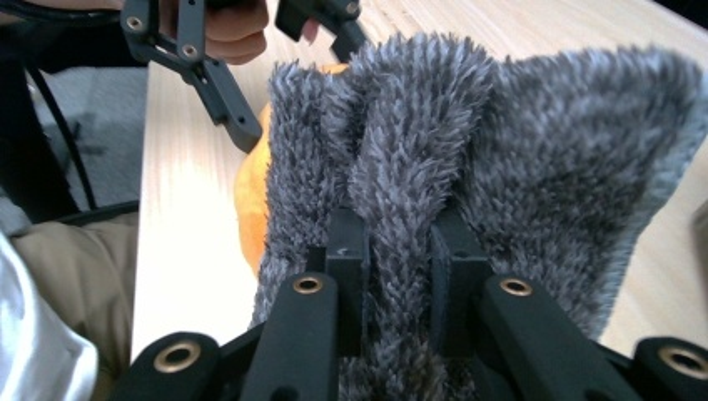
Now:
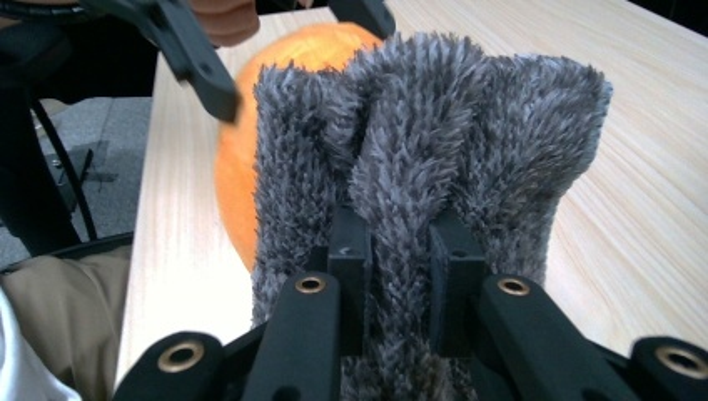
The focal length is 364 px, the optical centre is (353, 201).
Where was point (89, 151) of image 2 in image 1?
[76, 123]
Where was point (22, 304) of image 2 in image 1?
[35, 264]
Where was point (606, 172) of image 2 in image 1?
hidden
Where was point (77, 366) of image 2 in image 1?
[90, 320]
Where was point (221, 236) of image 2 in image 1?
[220, 200]
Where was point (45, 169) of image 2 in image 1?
[44, 139]
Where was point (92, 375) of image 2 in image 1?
[104, 329]
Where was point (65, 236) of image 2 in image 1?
[64, 205]
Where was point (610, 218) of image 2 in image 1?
hidden
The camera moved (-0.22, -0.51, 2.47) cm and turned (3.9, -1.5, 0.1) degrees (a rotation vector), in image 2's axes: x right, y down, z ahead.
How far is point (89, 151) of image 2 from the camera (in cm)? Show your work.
In image 1: (76, 123)
Lens distortion: small
Without the rotation = (76, 123) rotated by (-3.9, 1.5, -0.1) degrees = (94, 150)
Shift in x = 94 - 89 = 5 px, too small to triangulate
Estimated depth ≈ 129.3 cm
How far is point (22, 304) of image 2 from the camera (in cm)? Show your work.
In image 1: (35, 264)
Lens distortion: small
Without the rotation = (35, 264) rotated by (-3.9, 1.5, -0.1) degrees = (47, 289)
Shift in x = 47 - 22 = 25 px
Pixels from centre = 47 - 353 = -306 px
Depth = (focal length * move right - pixels from centre * move ahead) / shift = (364 * (-0.22) - (-306) * 2.47) / 25 = (-80.08 - (-755.82)) / 25 = 675.74 / 25 = 27.0 cm
